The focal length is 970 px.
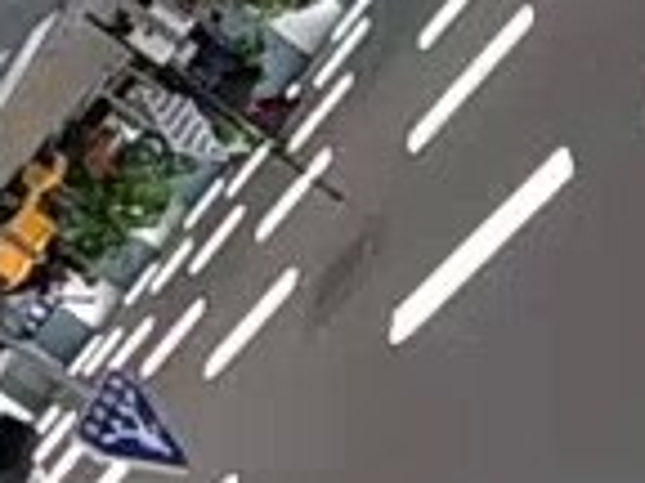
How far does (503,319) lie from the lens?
4.061 metres

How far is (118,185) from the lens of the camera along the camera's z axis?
7.891m

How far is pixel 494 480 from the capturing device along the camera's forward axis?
3.437 meters

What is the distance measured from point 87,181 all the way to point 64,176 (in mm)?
190

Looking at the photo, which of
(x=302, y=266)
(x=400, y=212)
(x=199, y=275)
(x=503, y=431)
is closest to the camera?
(x=503, y=431)

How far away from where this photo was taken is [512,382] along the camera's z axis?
12.201 ft

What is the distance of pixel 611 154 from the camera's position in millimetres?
4136

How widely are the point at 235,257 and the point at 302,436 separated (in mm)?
2980

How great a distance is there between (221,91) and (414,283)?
131.87 inches

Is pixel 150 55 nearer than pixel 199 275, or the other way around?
pixel 150 55

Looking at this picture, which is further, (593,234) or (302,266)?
(302,266)

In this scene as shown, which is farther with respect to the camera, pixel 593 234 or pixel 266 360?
pixel 266 360

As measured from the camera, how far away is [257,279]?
729.6 cm

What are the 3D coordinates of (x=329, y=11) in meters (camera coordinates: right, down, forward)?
(0.046, -2.024, 8.475)

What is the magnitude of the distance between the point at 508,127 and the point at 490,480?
2.396 m

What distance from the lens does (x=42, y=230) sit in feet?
25.480

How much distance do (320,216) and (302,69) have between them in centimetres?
211.4

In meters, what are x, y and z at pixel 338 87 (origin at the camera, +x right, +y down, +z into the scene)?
(0.113, -1.322, 8.311)

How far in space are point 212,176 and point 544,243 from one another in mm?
4958

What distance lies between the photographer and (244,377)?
653.9 centimetres

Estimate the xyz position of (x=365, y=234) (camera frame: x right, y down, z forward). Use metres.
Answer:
(0.243, -0.054, 6.307)

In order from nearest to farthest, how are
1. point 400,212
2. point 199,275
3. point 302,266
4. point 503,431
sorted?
point 503,431
point 400,212
point 302,266
point 199,275

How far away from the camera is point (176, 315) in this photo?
8.164 metres
